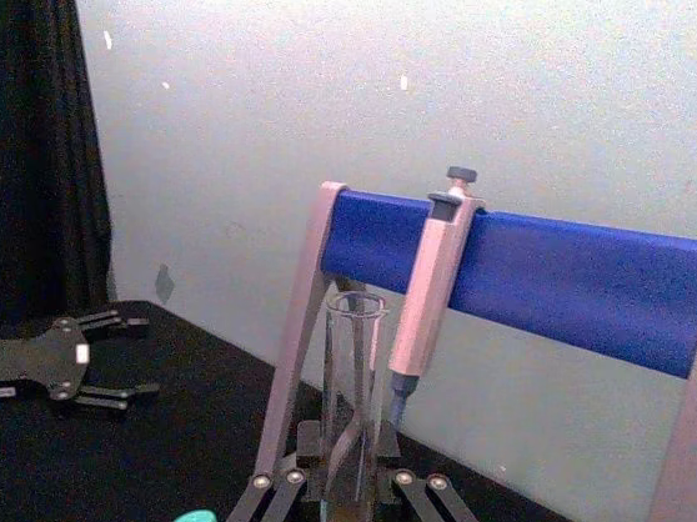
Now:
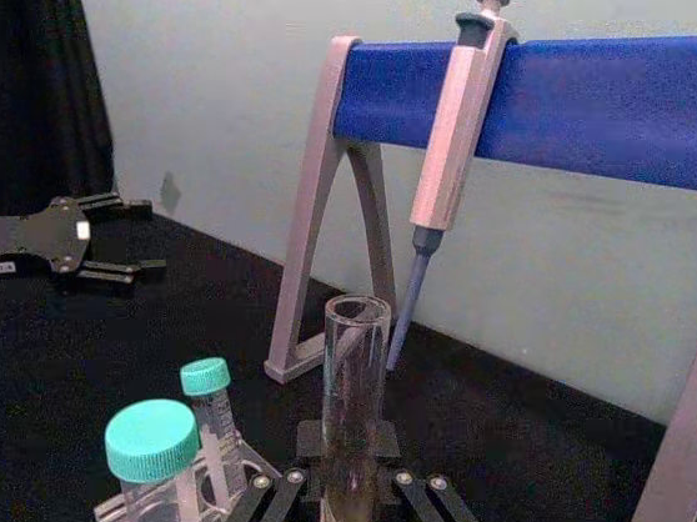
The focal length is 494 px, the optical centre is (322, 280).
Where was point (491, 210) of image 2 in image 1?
[467, 332]
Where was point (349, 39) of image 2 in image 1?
[337, 185]
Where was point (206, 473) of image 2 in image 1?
out of view
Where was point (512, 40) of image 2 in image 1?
[479, 210]
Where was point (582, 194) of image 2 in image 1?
hidden
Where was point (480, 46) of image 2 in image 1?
[450, 220]
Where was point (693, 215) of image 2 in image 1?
hidden
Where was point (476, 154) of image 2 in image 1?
[449, 305]
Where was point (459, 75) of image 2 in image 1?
[432, 243]
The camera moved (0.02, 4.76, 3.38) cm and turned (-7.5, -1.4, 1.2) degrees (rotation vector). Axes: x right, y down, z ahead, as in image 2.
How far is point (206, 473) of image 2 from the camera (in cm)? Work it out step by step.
Match in image 1: out of view, so can't triangulate
Depth by eye ≈ 23.2 cm
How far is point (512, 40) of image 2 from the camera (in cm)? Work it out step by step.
Match in image 1: (479, 210)
Lens distortion: small
Corrected for the turn = (479, 210) rotated by (7.5, 1.4, -1.2) degrees = (495, 138)
Shift in y = 138 - 40 = 98 px
Pixels from centre = 138 - 280 = -142 px
Depth = (focal length · move down - pixels from centre · move ahead) / shift = (494 · 4.76 - (-142) · 3.38) / 98 = (2351.44 - (-479.96)) / 98 = 2831.4 / 98 = 28.9 cm
